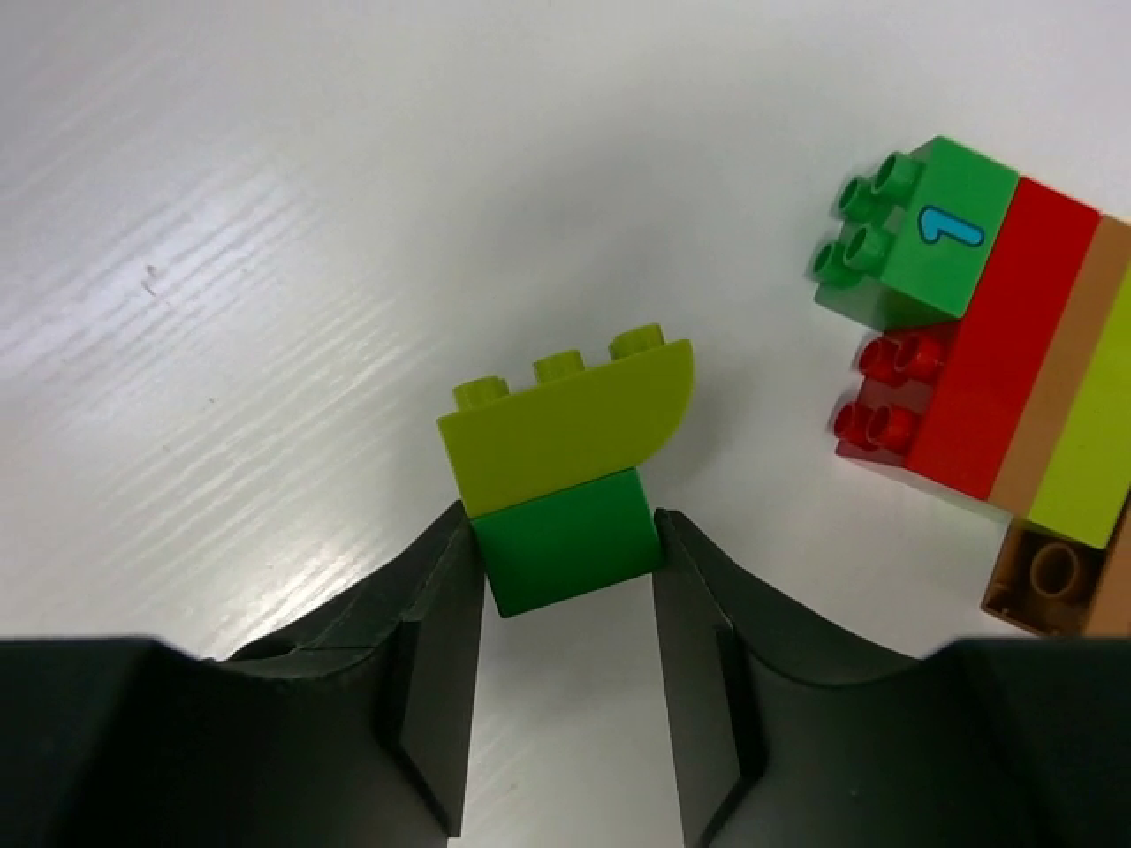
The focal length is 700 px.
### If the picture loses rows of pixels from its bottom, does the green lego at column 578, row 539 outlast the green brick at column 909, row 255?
no

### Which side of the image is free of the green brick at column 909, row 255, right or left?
left

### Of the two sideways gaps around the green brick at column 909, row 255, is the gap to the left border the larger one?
yes

